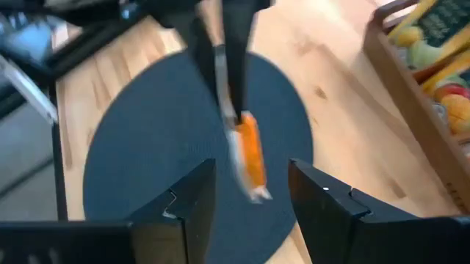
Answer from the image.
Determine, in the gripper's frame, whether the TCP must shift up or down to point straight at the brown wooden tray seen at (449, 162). Shift down.
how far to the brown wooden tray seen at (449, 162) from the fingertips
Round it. It measures 9 in.
